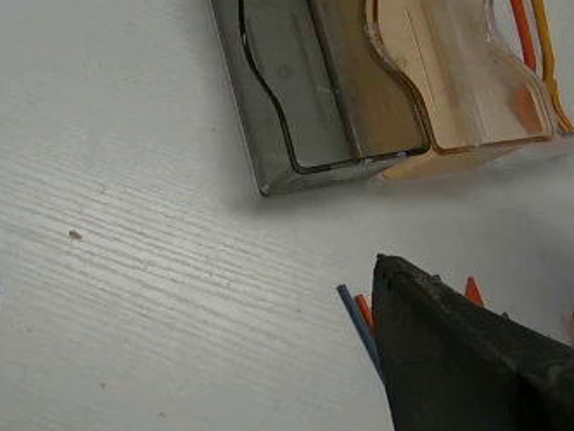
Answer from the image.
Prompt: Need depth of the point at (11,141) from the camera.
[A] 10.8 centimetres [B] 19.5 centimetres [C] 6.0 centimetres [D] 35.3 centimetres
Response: D

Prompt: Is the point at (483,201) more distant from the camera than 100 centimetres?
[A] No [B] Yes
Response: A

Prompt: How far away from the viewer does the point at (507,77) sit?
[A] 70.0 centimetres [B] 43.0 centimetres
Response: B

